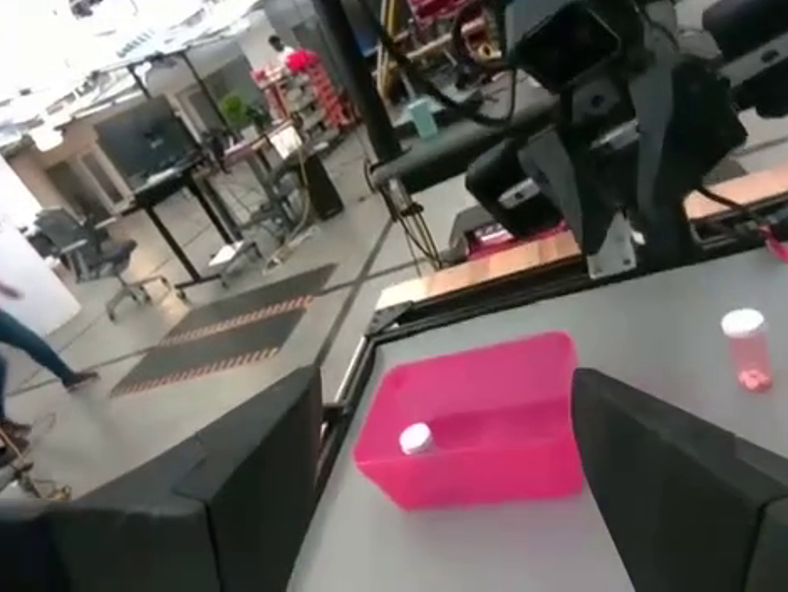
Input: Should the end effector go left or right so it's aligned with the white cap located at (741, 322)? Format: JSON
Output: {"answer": "right"}
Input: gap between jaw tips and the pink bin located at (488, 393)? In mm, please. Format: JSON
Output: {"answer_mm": 419}
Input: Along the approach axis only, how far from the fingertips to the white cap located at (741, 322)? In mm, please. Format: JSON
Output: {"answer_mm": 263}
